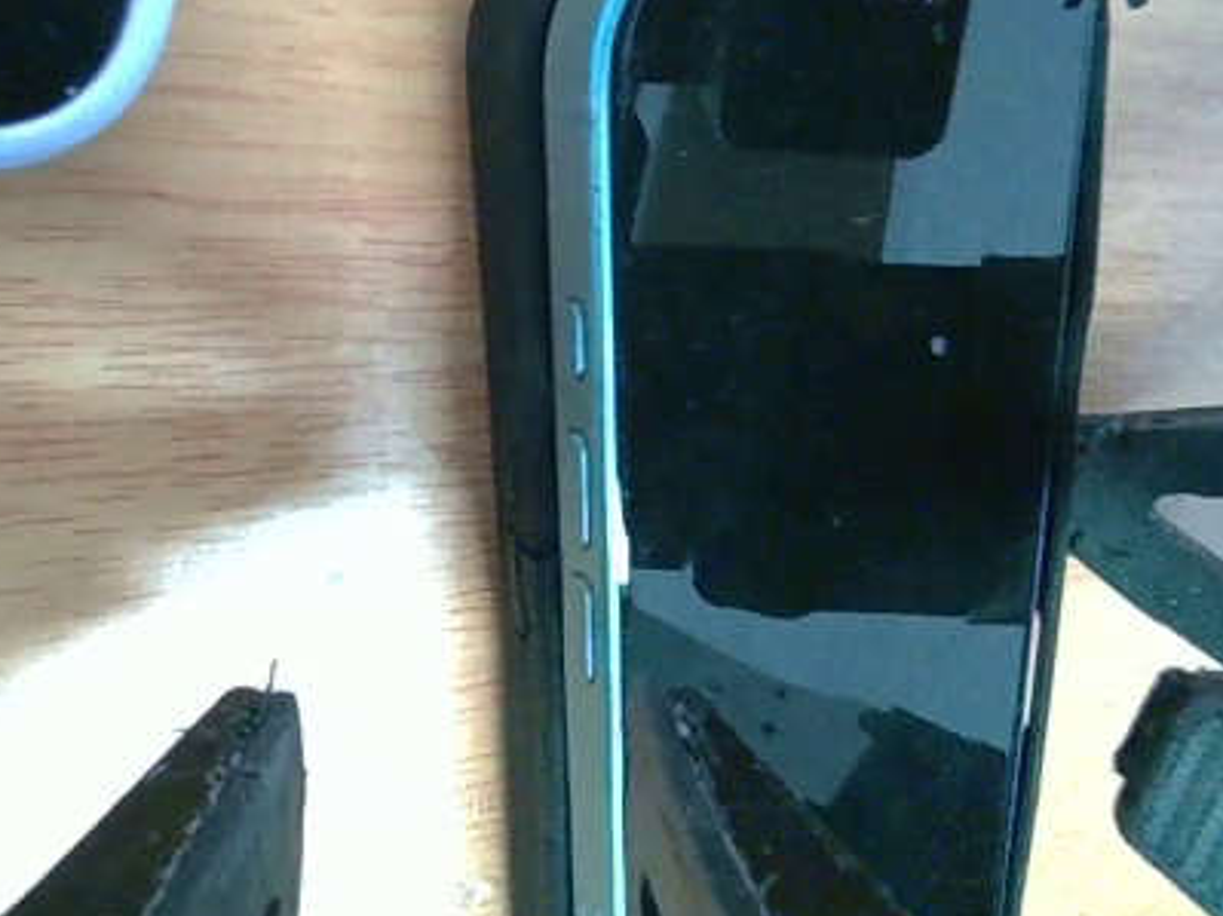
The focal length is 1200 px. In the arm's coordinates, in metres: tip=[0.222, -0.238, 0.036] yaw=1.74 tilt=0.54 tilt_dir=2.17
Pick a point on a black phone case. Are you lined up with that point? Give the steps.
Black phone case: at (522, 372)
Going straight down, the gripper lands at: (329, 608)
Gap right in the picture ~ 0.015 m
Gap up in the picture ~ 0.026 m
Picture right, in the arm's axes = (cos(yaw), sin(yaw)) = (cos(1.74), sin(1.74)) = (-0.168, 0.986)
Picture up, in the arm's axes = (-sin(yaw), cos(yaw)) = (-0.986, -0.168)
Move = gap right * picture right + gap up * picture up = 0.015 * (-0.168, 0.986) + 0.026 * (-0.986, -0.168) = (-0.028, 0.010) m
Goal = tip + move = (0.222, -0.238) + (-0.028, 0.010) = (0.194, -0.228) m
Length of the move = sqrt((-0.028)**2 + 0.010**2) = 0.030 m
Lined up (within 0.02 m)? 0.030 >= 0.02, so no
